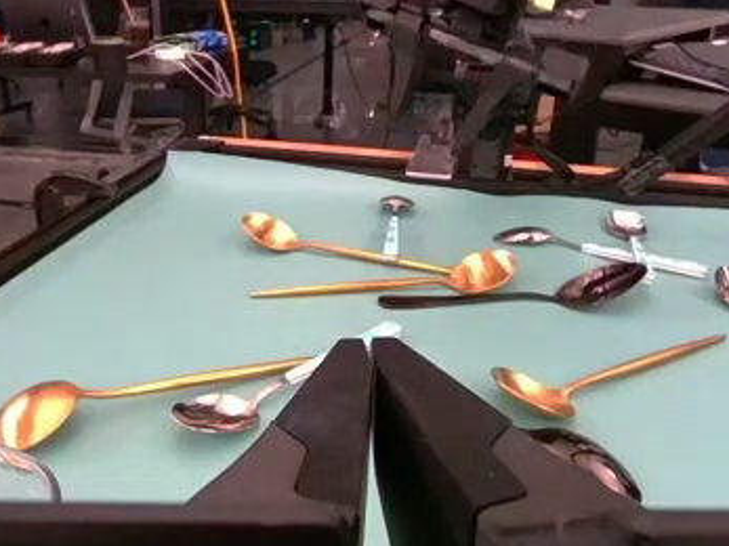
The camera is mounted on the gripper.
How long is a straight line from the fingertips to the gold spoon @ (x=549, y=400)? -> 29.9 cm.
